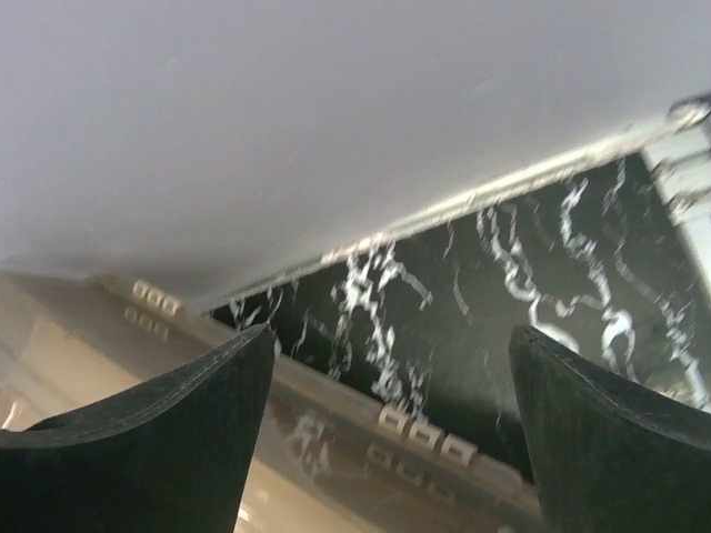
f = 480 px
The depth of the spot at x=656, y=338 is 31 cm.
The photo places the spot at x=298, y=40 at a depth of 23 cm.
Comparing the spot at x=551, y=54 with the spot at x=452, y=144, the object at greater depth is the spot at x=452, y=144.
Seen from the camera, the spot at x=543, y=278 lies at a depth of 35 cm.
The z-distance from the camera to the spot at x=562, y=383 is 10 cm.
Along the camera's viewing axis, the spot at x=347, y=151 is 32 cm out.
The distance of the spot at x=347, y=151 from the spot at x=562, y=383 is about 25 cm.
